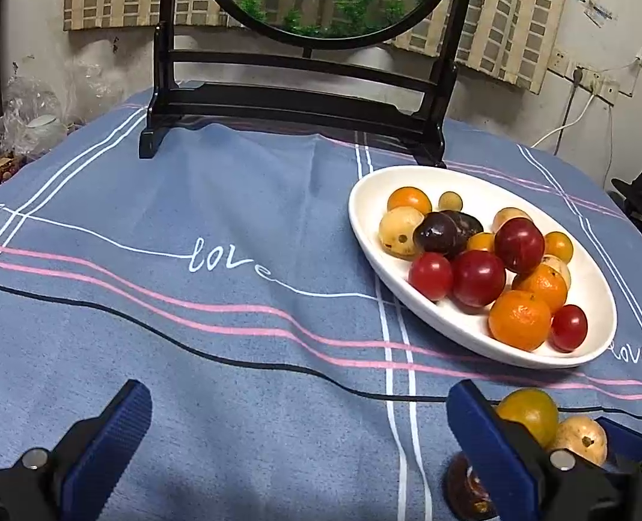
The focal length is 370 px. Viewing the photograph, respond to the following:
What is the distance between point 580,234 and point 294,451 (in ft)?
1.401

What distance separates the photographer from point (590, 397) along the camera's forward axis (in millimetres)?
203

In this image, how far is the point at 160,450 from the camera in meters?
0.142

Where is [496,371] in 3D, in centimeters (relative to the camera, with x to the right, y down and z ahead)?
(11.7, 7.1, 21.7)

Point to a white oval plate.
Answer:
(368, 231)

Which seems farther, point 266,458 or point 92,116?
point 92,116

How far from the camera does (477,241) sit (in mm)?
269

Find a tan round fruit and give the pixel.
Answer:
(579,440)

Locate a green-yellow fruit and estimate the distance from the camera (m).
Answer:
(529, 412), 0.162 m

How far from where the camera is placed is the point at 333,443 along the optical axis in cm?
16.3

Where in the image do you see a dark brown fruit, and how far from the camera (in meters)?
(464, 487), 0.145 meters

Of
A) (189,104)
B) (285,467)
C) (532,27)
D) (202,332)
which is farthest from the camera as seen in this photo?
(532,27)

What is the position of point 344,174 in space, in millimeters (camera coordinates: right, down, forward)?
(26, -92, 388)

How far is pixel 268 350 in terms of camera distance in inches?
7.67

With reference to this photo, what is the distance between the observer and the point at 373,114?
1.429 ft

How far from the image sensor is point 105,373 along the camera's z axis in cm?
16.3

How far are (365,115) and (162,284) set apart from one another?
330mm

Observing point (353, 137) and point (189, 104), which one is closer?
point (189, 104)

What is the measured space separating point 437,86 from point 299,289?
33.2cm

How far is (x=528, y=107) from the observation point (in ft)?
3.231

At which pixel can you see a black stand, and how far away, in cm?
(298, 100), 42.1 cm

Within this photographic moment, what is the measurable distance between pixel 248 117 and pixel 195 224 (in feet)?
0.695
